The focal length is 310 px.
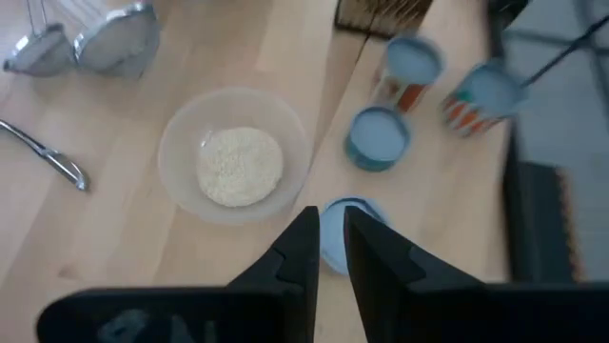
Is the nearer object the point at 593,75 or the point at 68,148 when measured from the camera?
the point at 68,148

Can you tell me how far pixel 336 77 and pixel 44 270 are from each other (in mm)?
399

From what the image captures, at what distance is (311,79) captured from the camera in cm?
42.0

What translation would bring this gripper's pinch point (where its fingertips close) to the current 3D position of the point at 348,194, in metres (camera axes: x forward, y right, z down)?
(0.211, 0.035, 0.005)

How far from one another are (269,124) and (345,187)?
11.9cm

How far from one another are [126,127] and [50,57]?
0.115 m

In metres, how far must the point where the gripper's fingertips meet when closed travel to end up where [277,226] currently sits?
0.244

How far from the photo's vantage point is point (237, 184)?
34.7 cm

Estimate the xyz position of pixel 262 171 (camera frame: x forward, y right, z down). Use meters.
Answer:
(0.355, -0.048, -0.001)

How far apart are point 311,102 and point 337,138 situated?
0.088 m

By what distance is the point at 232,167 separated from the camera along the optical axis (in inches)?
13.95

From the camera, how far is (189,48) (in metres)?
0.420

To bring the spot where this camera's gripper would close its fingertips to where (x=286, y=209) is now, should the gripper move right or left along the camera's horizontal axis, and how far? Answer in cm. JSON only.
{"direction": "left", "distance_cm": 3.0}

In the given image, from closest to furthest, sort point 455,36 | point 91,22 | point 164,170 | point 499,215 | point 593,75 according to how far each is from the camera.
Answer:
1. point 164,170
2. point 499,215
3. point 91,22
4. point 455,36
5. point 593,75

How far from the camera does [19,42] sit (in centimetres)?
40.0

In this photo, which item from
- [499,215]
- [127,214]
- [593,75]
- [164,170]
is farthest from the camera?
[593,75]

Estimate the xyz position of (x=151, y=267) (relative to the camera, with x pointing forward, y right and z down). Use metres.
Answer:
(0.319, -0.158, 0.099)

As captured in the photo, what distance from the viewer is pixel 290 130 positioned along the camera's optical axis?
0.354m

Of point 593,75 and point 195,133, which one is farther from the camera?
point 593,75

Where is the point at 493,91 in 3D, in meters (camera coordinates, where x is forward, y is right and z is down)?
(0.315, 0.194, -0.082)

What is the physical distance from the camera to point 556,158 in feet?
4.266

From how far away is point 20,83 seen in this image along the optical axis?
1.243 ft

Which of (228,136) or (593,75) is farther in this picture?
(593,75)

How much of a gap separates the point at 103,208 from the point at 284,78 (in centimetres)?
26.7

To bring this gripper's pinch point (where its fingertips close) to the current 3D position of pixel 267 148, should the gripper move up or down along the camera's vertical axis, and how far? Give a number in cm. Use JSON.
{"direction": "up", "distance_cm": 4.6}

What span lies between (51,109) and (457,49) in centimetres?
55.3

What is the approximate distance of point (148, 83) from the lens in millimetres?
395
